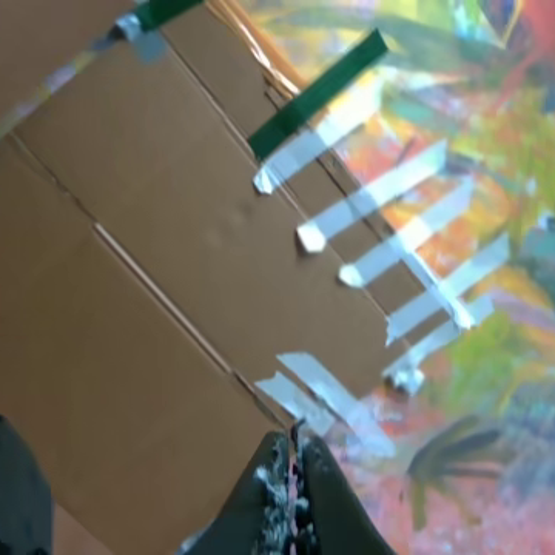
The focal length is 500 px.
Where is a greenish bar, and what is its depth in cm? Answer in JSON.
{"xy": [367, 51], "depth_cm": 93.4}
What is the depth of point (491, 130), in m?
0.989
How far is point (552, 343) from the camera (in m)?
1.085
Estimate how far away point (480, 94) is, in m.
0.976
